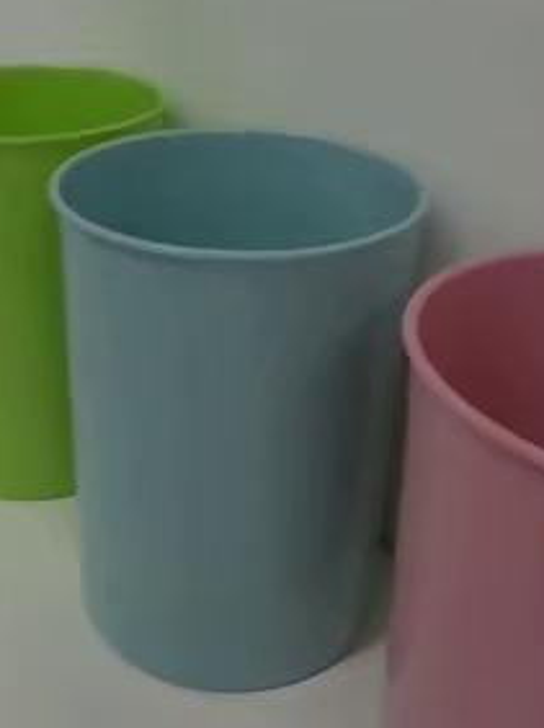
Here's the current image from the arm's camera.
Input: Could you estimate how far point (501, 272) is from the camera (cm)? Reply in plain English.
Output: Looks like 37.9 centimetres.
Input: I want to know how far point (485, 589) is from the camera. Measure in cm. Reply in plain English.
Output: Close to 30.4 centimetres.
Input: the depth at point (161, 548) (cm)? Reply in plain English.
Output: Close to 45.3 centimetres.
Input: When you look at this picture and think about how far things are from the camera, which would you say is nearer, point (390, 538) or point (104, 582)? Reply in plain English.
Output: Point (104, 582) is nearer the lens.
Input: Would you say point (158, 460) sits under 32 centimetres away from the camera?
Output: no
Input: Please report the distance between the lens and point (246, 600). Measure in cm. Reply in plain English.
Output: 46.0 centimetres from the camera.
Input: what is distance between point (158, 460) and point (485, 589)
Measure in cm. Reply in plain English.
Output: Roughly 16.6 centimetres.
